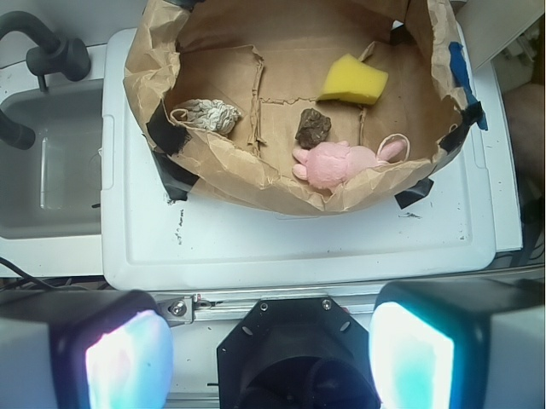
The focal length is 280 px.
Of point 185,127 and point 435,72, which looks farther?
point 435,72

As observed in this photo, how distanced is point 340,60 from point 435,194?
0.542 ft

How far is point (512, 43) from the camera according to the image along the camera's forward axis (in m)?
0.23

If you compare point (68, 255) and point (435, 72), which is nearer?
point (435, 72)

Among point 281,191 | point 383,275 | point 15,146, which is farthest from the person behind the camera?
point 15,146

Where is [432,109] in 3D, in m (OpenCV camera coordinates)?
(0.175, -0.100, 0.274)

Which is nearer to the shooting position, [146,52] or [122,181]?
[146,52]

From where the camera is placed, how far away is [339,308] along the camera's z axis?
10.38 inches

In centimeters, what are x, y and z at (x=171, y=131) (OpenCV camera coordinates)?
(-5.2, -4.6, 16.7)

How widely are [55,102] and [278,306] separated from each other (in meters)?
0.37

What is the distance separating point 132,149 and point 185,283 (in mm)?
153

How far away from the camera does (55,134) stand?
38.2 centimetres

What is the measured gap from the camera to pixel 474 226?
0.28 meters

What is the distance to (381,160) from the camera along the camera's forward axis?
9.85 inches

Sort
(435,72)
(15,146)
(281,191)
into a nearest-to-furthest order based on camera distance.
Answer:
(281,191), (435,72), (15,146)

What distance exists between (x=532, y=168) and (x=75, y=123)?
684 millimetres

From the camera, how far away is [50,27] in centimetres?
29.2

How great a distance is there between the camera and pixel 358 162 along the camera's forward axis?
0.25m

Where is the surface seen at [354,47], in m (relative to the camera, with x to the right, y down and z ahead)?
(0.103, -0.175, 0.296)

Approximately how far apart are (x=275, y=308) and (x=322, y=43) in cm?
28.3

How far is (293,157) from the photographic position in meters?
0.28

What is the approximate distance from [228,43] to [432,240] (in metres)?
0.30

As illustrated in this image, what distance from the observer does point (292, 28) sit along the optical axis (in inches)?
11.62
